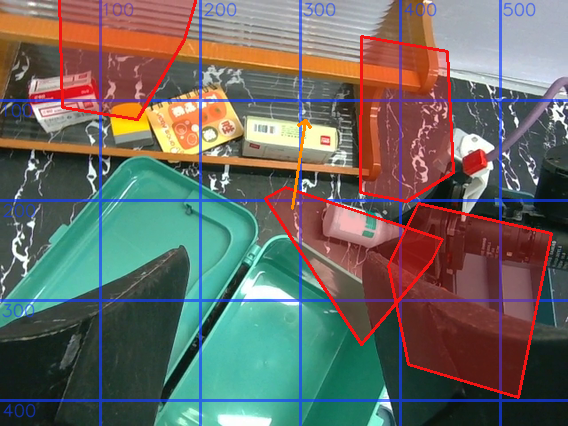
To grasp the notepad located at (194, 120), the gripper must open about 10.6 cm.
